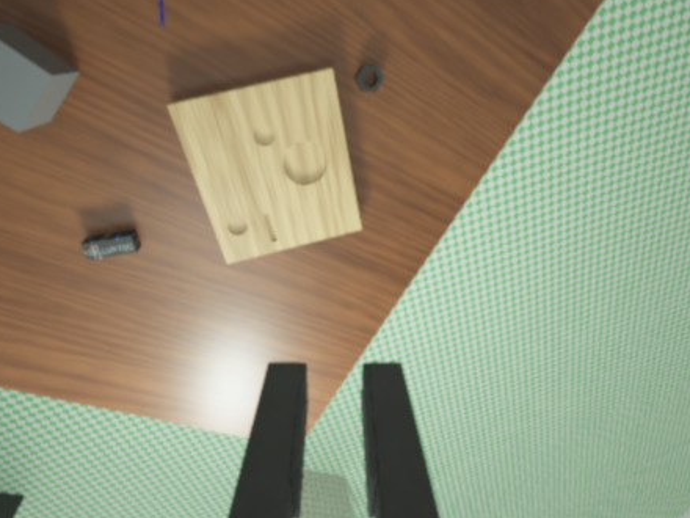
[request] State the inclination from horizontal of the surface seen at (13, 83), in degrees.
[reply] 0 degrees
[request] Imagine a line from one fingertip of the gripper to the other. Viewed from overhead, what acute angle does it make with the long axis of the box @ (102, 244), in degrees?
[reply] 6 degrees
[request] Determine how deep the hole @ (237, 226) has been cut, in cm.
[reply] 0.5cm
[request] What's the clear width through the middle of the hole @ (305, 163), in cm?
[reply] 4.9cm
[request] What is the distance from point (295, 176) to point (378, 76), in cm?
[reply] 13.8cm
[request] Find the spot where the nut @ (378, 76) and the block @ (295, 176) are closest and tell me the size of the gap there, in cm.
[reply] 2.4cm
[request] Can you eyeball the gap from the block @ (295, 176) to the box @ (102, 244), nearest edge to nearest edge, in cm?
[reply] 8.7cm
